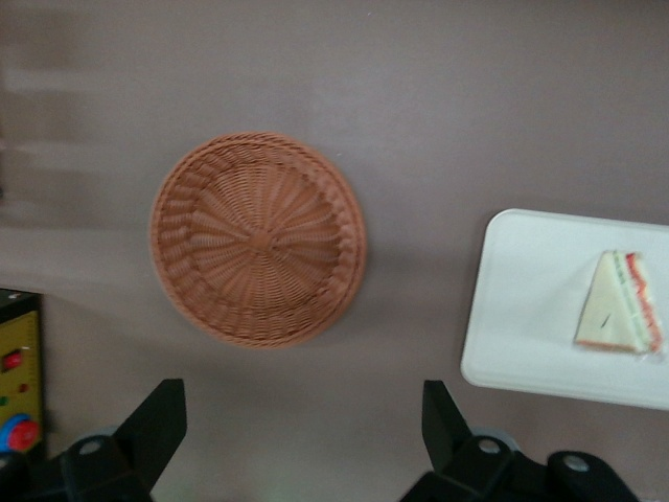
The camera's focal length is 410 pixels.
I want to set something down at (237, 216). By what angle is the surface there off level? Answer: 1 deg.
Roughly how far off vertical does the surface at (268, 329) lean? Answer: 39 deg.
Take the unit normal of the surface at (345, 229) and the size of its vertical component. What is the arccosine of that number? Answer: 53 deg.
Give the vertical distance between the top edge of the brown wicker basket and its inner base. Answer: 4.8 cm.
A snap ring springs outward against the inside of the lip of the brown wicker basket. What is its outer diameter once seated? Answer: 27.4 cm.
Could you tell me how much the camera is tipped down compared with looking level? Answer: 79 deg.
